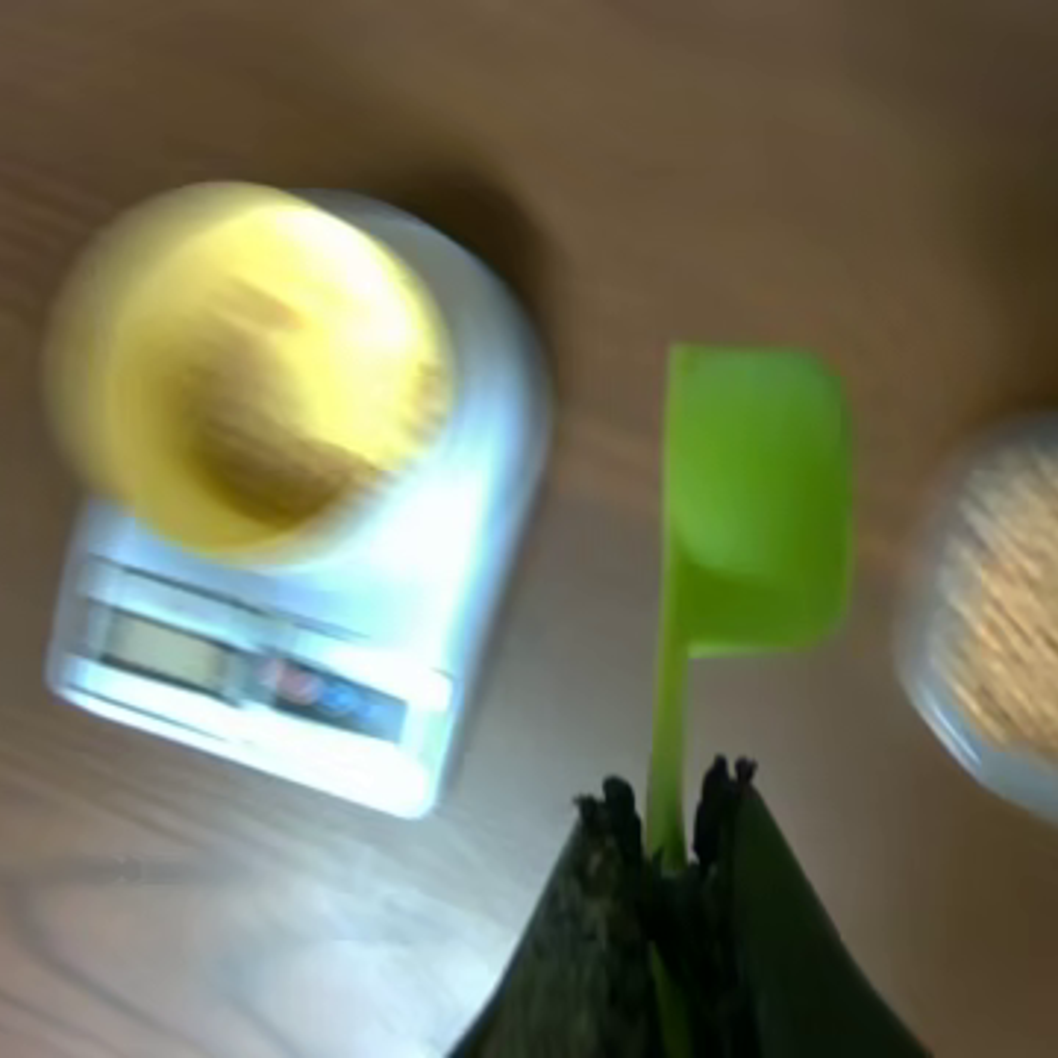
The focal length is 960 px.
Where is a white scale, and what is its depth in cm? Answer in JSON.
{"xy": [295, 665], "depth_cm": 36.8}
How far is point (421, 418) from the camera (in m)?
0.344
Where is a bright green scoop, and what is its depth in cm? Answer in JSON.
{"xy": [759, 465], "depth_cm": 11.0}
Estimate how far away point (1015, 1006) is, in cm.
36.8
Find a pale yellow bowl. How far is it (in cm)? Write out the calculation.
Position in the image: (213, 239)
Edges: (133, 512), (351, 227)
Size in pixels = sqrt((351 - 133)^2 + (512 - 227)^2) = 359 px
True size ≈ 11.8 cm
Distance from the camera = focal length * true size / size in pixels = 960 * 11.8 / 359 = 31.6 cm
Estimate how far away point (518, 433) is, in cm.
36.3
